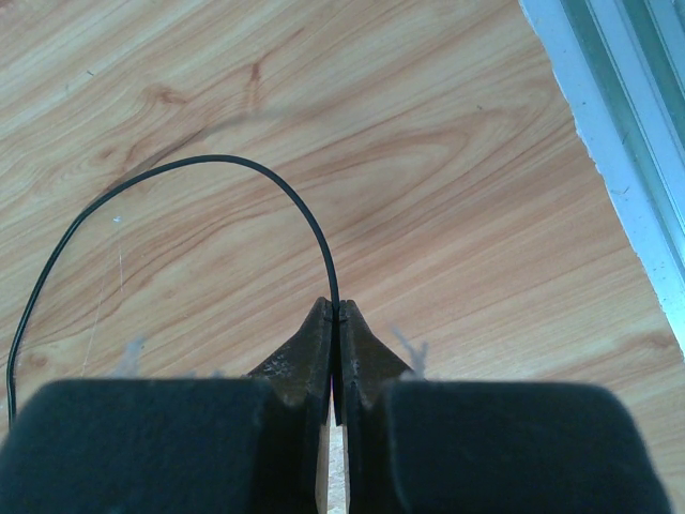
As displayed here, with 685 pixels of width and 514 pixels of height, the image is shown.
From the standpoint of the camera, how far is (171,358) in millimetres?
192

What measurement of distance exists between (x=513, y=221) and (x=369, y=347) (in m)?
0.101

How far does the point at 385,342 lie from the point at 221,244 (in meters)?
0.083

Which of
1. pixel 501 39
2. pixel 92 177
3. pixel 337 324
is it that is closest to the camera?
pixel 337 324

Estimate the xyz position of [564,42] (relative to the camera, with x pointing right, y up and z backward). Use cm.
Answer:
(9.3, 8.8, -17.0)

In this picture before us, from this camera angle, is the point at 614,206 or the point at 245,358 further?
the point at 245,358

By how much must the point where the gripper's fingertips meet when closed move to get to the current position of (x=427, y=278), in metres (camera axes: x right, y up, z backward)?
(0.043, 0.009, -0.026)

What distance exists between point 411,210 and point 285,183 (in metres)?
0.053

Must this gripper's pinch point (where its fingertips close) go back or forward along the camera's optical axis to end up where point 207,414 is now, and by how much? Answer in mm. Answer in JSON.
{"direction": "back", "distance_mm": 117}

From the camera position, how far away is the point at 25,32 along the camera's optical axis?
17.4 cm

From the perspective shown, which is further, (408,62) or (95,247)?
(95,247)

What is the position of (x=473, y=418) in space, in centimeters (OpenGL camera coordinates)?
(1.0, -1.3, -3.2)

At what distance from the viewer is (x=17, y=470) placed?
30 mm

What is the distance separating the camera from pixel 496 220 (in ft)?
0.553

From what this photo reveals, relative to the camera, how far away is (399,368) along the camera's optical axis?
8.6 centimetres

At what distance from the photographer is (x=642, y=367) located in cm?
17.3

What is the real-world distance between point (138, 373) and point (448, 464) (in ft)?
0.654

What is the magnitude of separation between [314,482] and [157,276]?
5.81 inches

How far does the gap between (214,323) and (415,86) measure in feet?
0.434

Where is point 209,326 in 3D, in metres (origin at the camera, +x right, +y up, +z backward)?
(-0.059, -0.032, -0.188)

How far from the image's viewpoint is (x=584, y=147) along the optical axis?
6.32 inches

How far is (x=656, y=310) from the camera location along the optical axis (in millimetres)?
168

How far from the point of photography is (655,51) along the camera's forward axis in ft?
0.563

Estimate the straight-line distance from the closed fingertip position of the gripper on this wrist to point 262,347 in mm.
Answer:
52

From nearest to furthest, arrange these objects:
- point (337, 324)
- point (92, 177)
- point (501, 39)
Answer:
point (337, 324)
point (501, 39)
point (92, 177)

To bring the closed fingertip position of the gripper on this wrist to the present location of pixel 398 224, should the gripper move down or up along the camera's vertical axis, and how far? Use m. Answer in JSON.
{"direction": "up", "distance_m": 0.032}

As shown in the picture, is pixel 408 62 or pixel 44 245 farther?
pixel 44 245
